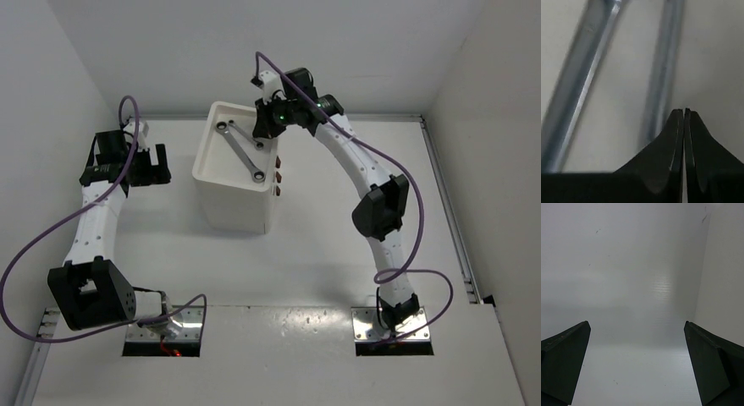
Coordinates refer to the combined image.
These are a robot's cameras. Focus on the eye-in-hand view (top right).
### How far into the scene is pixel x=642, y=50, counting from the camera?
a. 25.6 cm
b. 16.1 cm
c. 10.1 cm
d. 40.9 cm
b.

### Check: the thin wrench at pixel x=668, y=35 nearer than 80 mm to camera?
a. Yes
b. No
b.

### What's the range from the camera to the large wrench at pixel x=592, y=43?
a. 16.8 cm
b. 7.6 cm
a.

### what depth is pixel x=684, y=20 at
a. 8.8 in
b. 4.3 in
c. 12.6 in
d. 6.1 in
d.

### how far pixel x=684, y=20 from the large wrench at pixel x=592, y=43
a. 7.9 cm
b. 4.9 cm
b.

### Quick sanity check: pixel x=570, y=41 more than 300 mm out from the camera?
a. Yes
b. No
b.

